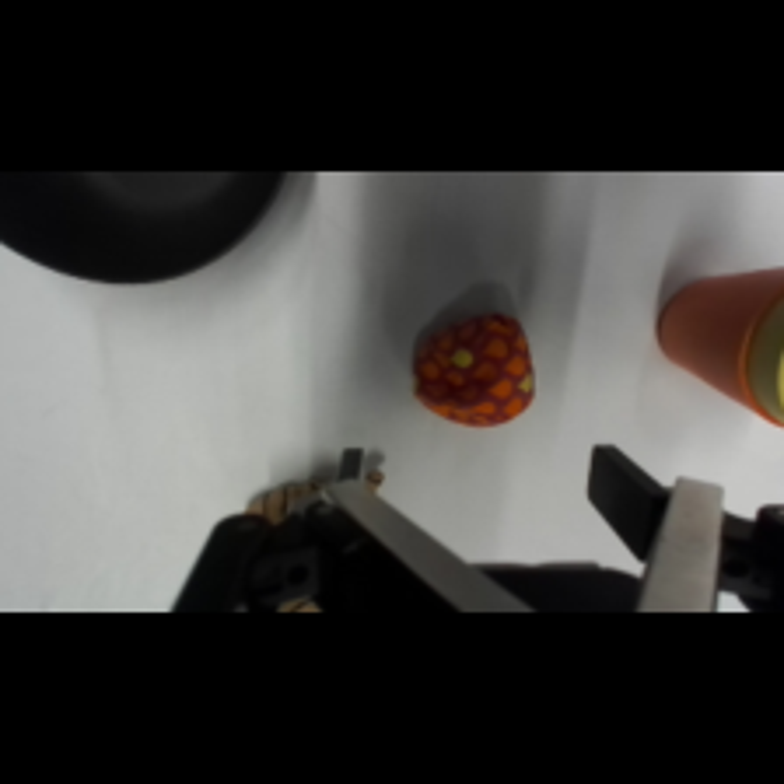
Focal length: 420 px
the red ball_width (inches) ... 2.6
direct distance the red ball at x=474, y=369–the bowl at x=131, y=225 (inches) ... 8.3
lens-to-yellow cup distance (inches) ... 8.4
